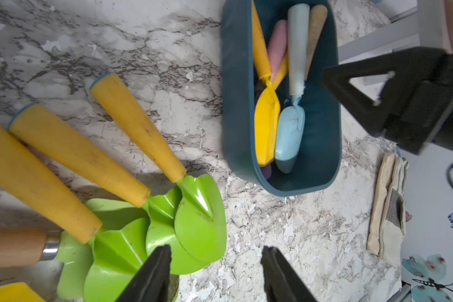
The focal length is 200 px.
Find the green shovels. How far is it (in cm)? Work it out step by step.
Position in the image: (193, 220)
Opposite edges: (115, 74), (223, 255)
Size in pixels = sqrt((223 - 115)^2 + (255 - 74)^2) = 211 px
Real size: about 19.4 cm
Distance = focal length * real size / size in pixels = 200 * 19.4 / 211 = 18.4 cm
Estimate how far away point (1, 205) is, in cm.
14.1
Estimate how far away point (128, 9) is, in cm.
19.3
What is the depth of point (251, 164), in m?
0.18
